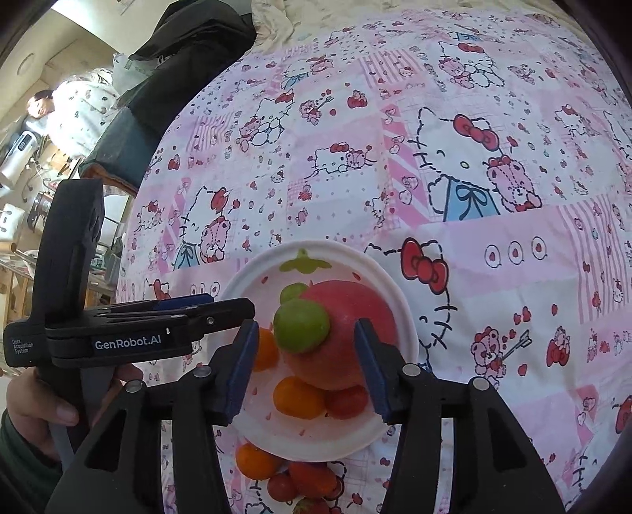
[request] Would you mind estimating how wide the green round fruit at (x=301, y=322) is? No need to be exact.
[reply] 3 cm
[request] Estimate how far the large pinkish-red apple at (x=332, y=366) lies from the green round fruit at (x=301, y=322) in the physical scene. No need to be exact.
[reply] 4 cm
